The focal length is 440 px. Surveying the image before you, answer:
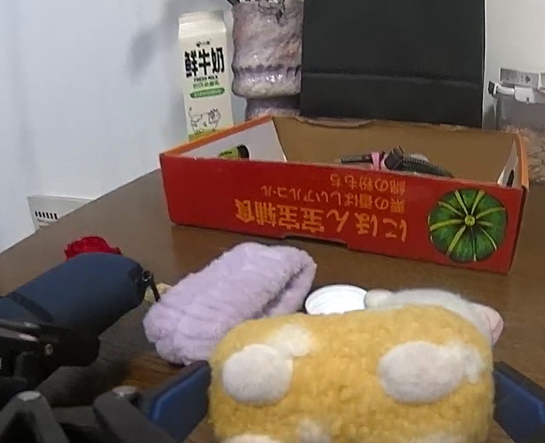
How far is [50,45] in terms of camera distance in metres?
0.975

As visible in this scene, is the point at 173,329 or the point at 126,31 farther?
the point at 126,31

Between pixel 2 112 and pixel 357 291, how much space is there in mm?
1336

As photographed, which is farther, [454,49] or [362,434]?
[454,49]

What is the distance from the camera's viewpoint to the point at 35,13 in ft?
3.168

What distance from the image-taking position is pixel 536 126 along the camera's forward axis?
478mm

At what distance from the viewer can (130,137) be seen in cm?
95.3

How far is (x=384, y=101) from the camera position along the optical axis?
1.872 ft

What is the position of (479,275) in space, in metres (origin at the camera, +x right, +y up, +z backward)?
(0.154, -0.039, -0.303)

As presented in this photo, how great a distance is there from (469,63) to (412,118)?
108 millimetres

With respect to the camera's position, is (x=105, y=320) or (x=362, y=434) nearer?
(x=362, y=434)

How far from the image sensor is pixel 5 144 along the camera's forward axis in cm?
120.7

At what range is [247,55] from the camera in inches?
24.38

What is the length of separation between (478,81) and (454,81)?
32mm

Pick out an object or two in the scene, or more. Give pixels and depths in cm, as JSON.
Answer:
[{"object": "plush toy", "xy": [355, 398], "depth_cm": 10.6}, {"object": "pouch", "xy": [75, 291], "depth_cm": 20.8}, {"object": "box", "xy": [343, 214], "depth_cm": 34.6}]

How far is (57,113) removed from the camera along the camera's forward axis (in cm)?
104.2

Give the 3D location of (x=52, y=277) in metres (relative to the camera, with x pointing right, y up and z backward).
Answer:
(-0.120, -0.027, -0.216)

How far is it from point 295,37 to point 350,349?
578mm
